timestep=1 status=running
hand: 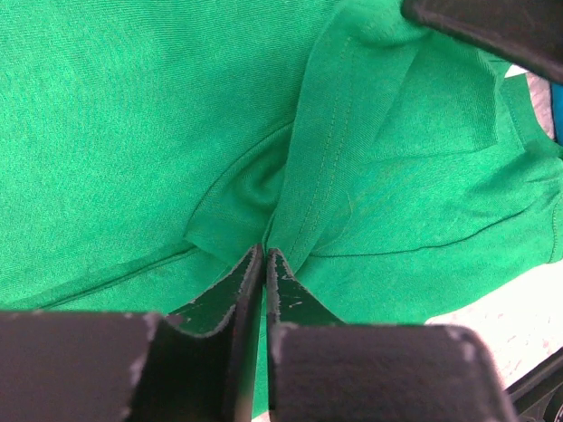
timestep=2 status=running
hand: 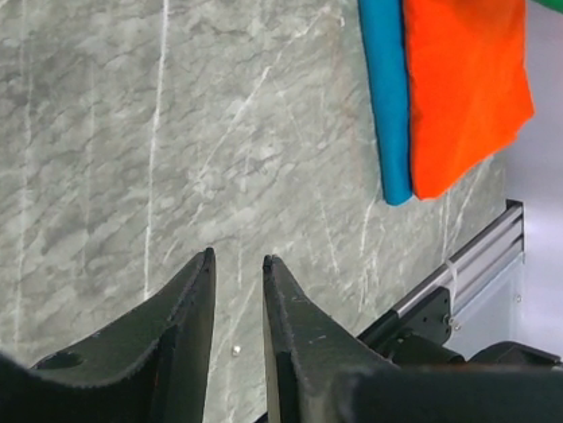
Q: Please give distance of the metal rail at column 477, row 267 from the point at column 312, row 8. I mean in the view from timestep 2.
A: 39.9 cm
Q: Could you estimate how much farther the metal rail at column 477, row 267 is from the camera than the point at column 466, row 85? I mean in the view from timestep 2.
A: 21.2 cm
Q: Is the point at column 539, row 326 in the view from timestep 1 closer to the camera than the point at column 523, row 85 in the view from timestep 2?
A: yes
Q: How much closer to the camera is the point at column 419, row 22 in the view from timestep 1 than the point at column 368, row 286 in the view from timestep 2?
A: 35.9 cm
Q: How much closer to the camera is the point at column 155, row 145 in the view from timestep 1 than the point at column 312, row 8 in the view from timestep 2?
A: 24.1 cm
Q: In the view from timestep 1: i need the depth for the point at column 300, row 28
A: 15.2 cm
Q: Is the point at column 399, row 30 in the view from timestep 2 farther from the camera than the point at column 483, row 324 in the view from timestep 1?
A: yes
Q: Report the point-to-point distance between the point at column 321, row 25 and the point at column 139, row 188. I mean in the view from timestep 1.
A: 10.4 cm
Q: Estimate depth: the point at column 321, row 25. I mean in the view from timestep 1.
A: 15.4 cm
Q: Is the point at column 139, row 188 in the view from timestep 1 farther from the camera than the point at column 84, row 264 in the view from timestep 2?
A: no
